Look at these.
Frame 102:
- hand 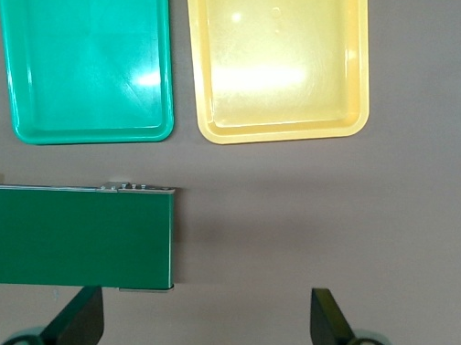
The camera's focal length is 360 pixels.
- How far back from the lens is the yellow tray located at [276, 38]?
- About 54.9 cm.
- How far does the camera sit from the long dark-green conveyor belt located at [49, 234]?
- About 52.9 cm.
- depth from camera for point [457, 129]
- About 56.7 cm.
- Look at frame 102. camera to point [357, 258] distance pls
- About 60.2 cm.
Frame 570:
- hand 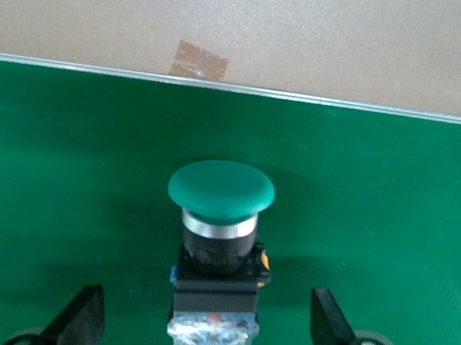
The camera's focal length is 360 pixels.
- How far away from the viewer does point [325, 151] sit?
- About 14.6 cm.
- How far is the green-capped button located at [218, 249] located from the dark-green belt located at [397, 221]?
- About 8.4 cm.
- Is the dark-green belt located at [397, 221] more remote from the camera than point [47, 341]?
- Yes.
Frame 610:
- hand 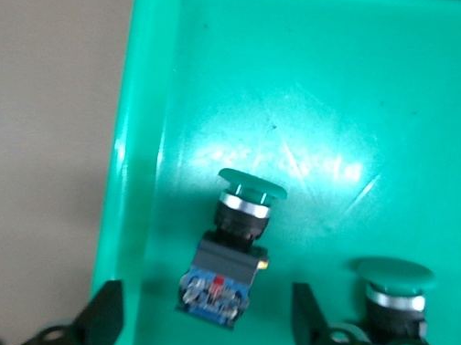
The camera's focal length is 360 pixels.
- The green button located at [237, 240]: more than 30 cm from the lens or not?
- No.
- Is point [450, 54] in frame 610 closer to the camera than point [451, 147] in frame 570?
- No.
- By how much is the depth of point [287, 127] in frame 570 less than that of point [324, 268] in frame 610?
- 6.9 cm.
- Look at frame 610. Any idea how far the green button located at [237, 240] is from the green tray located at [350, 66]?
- About 12.5 cm.
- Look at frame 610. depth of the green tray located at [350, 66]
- About 21.4 cm.
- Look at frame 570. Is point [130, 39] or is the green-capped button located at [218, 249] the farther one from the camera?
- Point [130, 39].
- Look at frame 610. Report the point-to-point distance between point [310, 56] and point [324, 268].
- About 12.9 cm.
